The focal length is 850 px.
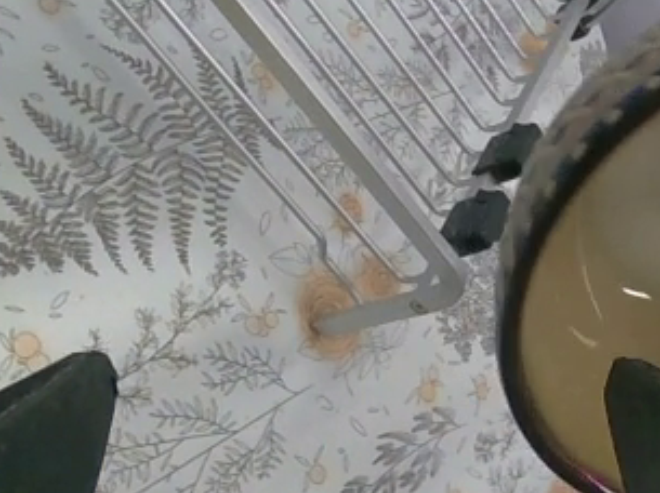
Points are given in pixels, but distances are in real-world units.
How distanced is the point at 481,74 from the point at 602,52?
0.577ft

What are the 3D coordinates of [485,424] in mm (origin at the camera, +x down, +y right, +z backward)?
(103, 90, -482)

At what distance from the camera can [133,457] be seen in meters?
0.335

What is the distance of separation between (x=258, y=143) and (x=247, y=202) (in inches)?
1.24

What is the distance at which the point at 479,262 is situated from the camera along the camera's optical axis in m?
0.508

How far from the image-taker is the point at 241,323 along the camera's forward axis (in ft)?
1.254

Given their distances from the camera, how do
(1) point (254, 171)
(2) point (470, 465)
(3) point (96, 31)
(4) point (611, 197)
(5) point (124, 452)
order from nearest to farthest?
(4) point (611, 197) → (5) point (124, 452) → (3) point (96, 31) → (1) point (254, 171) → (2) point (470, 465)

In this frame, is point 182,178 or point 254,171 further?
point 254,171

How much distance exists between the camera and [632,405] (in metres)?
0.133

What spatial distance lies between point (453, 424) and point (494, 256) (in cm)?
11.2

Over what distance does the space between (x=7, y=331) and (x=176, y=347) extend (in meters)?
0.071

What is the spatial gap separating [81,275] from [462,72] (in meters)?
0.292

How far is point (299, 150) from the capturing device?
427 millimetres

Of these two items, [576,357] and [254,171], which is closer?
[576,357]

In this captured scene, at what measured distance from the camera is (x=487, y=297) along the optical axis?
0.507 meters

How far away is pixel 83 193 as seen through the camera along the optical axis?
0.343 m

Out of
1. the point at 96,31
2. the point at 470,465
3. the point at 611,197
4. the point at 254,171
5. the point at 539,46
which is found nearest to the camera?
the point at 611,197

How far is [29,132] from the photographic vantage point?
0.334 m

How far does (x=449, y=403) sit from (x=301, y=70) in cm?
23.2

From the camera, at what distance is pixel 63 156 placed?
0.341 metres

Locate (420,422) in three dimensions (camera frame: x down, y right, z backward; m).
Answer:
(0.094, 0.048, -0.447)

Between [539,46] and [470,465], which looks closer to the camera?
[470,465]

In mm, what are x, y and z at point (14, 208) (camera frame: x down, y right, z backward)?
(-14, -118, -324)
